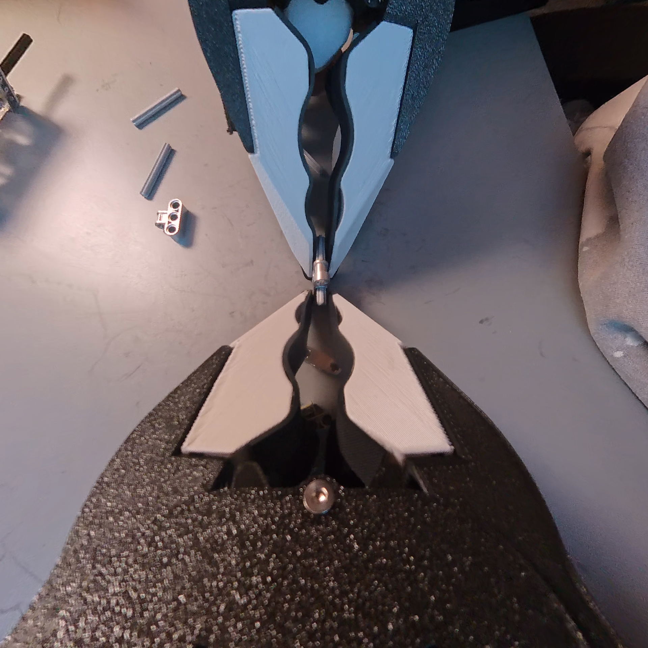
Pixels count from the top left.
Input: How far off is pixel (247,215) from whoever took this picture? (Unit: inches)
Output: Pixel (247,215) sits about 6.6 in away.
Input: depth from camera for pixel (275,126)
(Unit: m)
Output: Around 0.109 m.
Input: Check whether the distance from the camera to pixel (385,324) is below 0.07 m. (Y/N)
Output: N
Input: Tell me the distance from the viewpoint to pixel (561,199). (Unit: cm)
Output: Depth: 17.4 cm.
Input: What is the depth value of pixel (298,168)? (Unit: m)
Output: 0.118 m from the camera.
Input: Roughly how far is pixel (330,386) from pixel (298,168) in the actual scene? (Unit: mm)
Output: Straight line: 105 mm.
